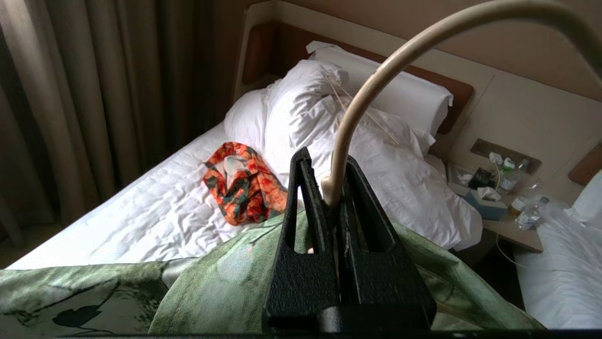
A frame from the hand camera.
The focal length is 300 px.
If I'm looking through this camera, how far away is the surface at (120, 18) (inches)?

60.7 in

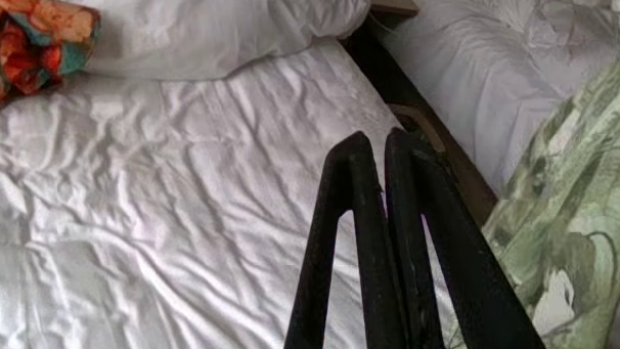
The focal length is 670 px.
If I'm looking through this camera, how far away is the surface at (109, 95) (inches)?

41.2 in

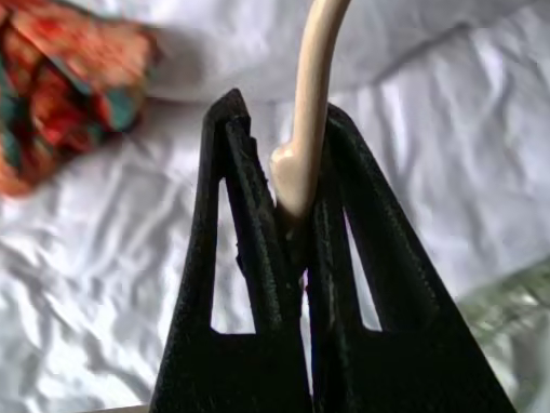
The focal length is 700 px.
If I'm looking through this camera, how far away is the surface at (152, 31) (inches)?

29.2 in

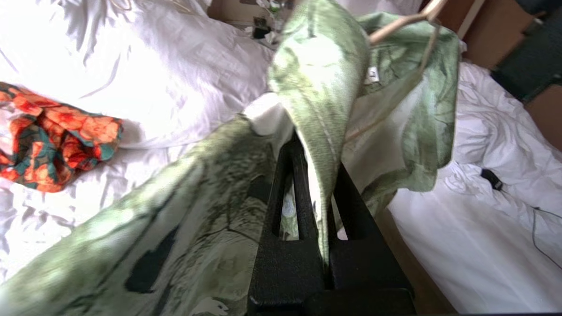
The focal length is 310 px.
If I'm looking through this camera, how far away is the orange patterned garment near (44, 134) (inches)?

28.2 in

